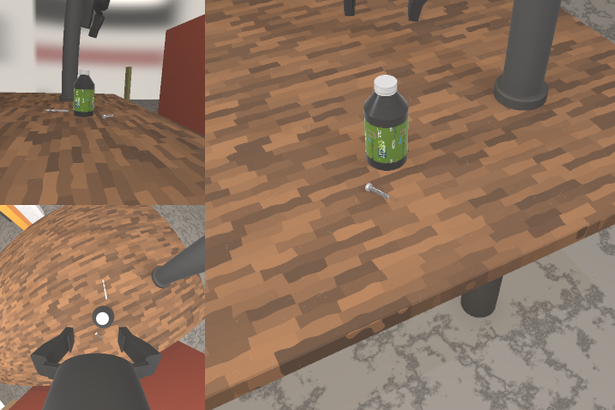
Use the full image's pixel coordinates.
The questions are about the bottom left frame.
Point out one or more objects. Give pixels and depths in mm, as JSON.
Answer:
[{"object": "bottle", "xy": [103, 317], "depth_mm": 242}, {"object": "bolt", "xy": [99, 335], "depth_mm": 368}]

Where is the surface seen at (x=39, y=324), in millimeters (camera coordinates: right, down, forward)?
(-271, 76, 387)

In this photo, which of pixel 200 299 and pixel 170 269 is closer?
pixel 170 269

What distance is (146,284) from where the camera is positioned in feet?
1.203

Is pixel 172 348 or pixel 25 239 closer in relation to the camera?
pixel 25 239

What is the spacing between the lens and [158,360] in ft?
0.253

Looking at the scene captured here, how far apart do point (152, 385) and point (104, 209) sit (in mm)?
1081

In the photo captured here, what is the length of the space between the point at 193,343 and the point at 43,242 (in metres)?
1.814

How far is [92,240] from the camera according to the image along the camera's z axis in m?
0.375

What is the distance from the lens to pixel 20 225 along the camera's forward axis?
685 millimetres

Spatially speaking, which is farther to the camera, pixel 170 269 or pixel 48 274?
pixel 48 274

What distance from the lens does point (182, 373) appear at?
44.0cm

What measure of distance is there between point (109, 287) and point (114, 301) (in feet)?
0.179

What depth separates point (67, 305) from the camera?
0.380 meters

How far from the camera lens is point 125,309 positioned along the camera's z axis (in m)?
0.371

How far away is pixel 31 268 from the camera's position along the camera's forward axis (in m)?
0.389

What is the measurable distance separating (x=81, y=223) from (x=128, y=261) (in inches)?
11.91

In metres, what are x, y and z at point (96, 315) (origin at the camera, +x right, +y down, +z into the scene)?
(-0.016, 0.020, 0.264)
